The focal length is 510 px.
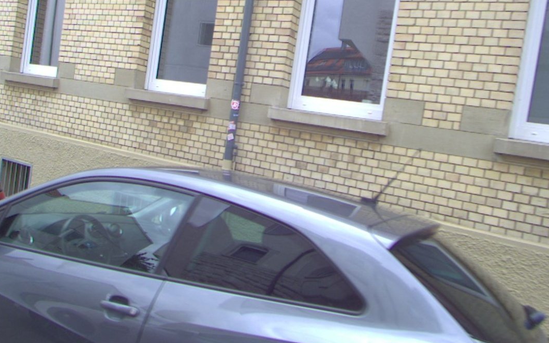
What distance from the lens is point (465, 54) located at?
4865mm

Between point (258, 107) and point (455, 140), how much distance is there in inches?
86.5

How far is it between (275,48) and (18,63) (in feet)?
16.3

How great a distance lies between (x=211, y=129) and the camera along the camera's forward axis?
6.25 metres

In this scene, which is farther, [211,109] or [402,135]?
[211,109]

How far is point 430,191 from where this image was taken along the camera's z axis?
197 inches

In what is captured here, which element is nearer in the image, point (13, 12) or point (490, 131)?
point (490, 131)

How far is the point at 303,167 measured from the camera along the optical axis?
567 centimetres

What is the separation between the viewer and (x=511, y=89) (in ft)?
15.3

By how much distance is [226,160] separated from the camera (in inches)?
236

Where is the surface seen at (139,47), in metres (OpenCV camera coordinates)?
(-1.84, -1.63, 6.80)

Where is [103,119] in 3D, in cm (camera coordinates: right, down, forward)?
(-244, -72, 716)

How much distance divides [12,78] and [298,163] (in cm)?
520

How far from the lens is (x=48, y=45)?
10143mm

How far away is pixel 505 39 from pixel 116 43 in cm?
493

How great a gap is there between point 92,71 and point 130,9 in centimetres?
108

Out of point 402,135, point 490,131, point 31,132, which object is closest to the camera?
point 490,131

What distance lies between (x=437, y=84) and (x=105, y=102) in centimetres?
451

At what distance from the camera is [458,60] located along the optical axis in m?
4.89

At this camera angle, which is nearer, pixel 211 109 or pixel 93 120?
pixel 211 109

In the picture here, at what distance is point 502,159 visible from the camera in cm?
472

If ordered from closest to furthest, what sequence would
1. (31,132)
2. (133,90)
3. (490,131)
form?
(490,131)
(133,90)
(31,132)

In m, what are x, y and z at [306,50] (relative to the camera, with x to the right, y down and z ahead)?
(0.37, -1.35, 5.89)
